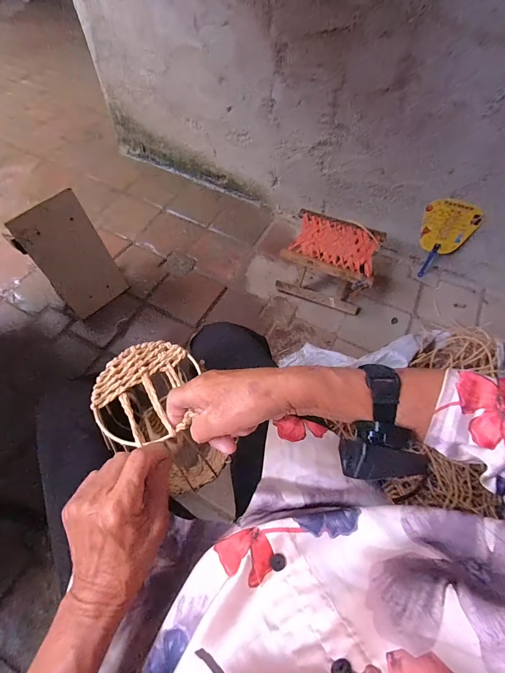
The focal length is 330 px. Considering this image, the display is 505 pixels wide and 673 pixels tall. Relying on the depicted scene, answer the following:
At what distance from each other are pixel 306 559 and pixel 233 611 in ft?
0.220

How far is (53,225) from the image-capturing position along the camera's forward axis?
0.859 meters

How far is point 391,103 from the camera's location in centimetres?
91.8

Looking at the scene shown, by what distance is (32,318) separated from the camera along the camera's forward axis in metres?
1.070

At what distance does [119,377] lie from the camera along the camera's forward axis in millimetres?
361

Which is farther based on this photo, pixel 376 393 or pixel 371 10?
pixel 371 10

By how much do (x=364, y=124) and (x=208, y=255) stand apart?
655 millimetres

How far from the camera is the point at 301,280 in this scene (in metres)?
1.166

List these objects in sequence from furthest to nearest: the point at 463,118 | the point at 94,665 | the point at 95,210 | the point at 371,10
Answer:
the point at 95,210, the point at 463,118, the point at 371,10, the point at 94,665

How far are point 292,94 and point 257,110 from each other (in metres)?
0.134

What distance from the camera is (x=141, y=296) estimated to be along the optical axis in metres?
1.098

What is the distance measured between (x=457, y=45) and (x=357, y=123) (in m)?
0.288

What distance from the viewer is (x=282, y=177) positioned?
4.131ft

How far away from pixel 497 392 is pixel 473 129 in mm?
921

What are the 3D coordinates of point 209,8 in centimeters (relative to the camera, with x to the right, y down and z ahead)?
(-12.1, -92.2, 92.8)

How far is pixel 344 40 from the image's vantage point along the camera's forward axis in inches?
33.02

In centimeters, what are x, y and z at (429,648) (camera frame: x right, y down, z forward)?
(9.7, 17.0, 18.0)

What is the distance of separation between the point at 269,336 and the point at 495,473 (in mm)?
833

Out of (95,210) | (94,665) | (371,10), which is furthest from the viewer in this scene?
(95,210)

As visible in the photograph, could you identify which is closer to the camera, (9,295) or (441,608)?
(441,608)

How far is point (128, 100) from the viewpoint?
4.241 ft

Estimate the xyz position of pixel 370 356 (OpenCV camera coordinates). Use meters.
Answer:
(0.305, 0.053, 0.853)

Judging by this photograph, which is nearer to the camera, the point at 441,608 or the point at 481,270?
the point at 441,608
